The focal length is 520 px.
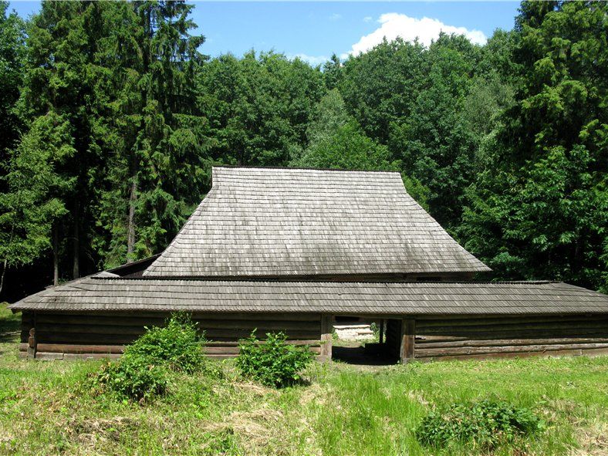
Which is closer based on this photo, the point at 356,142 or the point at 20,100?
the point at 20,100

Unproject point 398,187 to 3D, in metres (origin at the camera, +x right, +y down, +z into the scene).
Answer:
(4.10, -1.77, 22.65)

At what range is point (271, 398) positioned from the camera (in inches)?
387

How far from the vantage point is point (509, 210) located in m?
22.1

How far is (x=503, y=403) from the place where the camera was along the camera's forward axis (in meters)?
8.67

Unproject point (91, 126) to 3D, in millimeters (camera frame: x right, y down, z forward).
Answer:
(-11869, -5686, 29105)

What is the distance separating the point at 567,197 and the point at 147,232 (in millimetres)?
19212

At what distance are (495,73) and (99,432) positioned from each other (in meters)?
38.9

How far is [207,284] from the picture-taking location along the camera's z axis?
14703 mm

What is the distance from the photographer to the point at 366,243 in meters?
20.0

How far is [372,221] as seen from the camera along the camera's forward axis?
20883 mm

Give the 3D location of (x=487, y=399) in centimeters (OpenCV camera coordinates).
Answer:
(330, 309, 942)

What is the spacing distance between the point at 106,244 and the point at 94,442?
25.8m

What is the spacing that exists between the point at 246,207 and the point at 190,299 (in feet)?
22.8

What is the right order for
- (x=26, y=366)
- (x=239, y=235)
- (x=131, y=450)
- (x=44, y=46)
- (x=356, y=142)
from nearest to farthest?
(x=131, y=450)
(x=26, y=366)
(x=239, y=235)
(x=44, y=46)
(x=356, y=142)

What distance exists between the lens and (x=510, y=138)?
2478 cm

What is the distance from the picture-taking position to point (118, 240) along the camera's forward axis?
27.8m

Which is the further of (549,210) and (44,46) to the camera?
(44,46)

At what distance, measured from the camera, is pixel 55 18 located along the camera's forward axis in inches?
1076

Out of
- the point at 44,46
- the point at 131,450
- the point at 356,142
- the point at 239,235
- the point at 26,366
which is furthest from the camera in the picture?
the point at 356,142

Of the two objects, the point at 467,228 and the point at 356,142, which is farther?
the point at 356,142

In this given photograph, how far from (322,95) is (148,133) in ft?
83.2

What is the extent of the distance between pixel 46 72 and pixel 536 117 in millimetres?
23868
